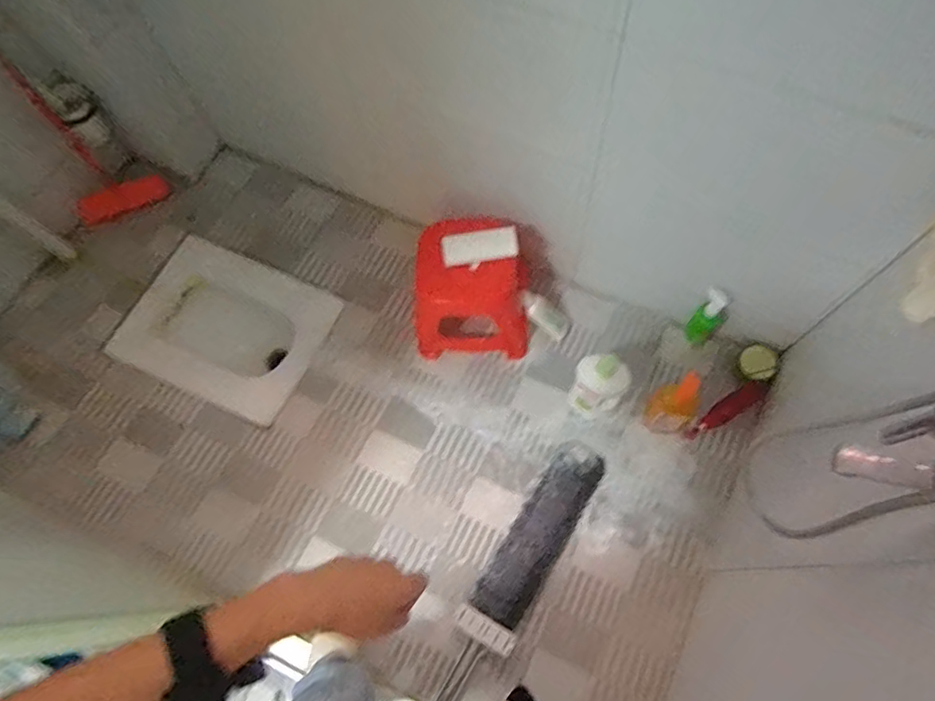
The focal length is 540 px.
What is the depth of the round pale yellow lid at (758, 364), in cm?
140.2
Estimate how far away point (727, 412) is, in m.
1.35
